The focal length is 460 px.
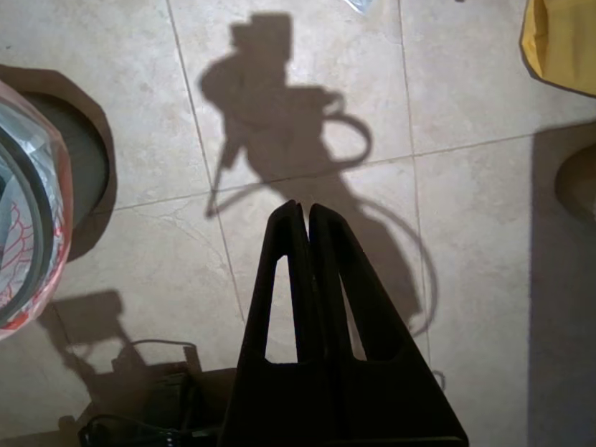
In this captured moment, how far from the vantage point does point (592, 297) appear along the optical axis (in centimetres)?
78.2

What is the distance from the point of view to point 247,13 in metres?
0.616

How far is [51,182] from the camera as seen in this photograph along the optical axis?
427 mm

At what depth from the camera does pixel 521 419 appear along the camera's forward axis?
86.2 cm

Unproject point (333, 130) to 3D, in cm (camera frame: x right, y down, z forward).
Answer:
(4.9, -13.3, 67.2)

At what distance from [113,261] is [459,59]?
0.590m

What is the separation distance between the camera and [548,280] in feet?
2.522

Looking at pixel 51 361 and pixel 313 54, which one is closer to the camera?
pixel 313 54

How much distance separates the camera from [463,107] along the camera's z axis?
67.1cm

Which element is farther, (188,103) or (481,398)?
(481,398)

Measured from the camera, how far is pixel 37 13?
0.601 meters

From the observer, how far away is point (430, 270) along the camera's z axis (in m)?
0.752

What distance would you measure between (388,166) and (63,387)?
0.673 metres

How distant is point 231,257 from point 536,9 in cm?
54.1

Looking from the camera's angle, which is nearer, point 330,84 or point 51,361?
point 330,84

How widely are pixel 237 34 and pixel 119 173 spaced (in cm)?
26.1

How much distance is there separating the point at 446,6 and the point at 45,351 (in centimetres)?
82.2

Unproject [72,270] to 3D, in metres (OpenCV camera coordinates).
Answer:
(-0.363, 0.076, 0.724)

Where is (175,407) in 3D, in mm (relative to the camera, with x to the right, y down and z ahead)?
(-186, 279, 682)

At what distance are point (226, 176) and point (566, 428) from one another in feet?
2.560

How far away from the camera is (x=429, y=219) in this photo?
0.723 m
